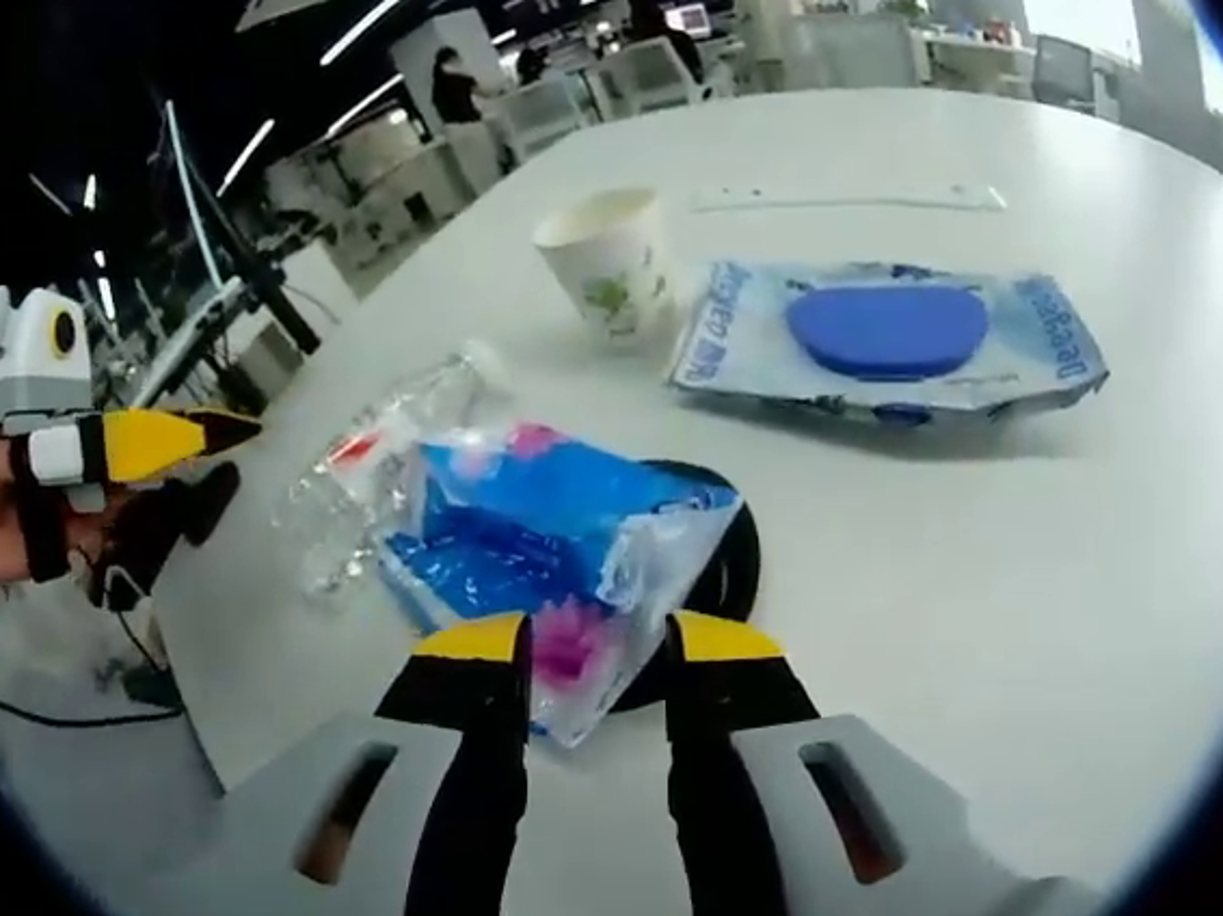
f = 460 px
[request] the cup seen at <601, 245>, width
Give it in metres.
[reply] 0.060 m
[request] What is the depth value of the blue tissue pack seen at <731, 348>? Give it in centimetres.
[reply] 22.2 cm
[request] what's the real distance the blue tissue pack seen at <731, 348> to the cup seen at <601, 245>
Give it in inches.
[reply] 3.3 in
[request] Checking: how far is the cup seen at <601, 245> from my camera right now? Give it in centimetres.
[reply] 21.5 cm
